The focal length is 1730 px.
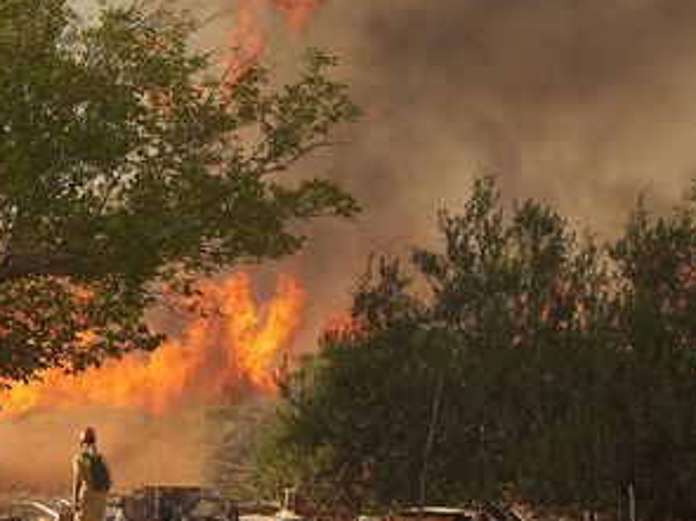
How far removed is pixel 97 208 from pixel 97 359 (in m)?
1.77

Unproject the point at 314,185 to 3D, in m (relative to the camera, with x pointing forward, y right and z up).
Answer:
(19.46, -0.37, 0.85)

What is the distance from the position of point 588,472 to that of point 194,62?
622 cm

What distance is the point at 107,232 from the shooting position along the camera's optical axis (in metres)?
17.6

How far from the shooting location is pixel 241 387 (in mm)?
46218

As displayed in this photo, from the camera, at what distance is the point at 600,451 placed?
18.5m

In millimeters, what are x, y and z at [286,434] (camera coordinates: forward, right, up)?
(22968, -816, -2325)

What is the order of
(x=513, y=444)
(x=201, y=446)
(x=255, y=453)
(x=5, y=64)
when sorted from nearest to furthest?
(x=5, y=64) → (x=513, y=444) → (x=255, y=453) → (x=201, y=446)

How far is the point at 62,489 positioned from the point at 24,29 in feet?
88.1

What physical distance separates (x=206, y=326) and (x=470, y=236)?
24.1 m

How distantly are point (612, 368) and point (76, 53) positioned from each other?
6860mm

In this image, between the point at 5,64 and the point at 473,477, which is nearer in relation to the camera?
the point at 5,64

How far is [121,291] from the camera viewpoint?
18877 millimetres

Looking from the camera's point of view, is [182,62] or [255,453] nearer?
[182,62]

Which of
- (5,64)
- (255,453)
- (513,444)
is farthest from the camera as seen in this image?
(255,453)

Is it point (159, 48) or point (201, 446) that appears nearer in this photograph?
point (159, 48)

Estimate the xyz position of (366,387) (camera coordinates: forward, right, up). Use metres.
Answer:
(21.70, 0.23, -1.60)

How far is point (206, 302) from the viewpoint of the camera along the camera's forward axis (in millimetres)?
43943

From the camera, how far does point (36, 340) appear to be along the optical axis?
18.2 metres

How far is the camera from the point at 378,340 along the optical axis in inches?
865

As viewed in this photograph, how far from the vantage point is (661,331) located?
19566mm

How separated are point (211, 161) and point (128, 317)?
2055mm

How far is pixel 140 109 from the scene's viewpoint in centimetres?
1864
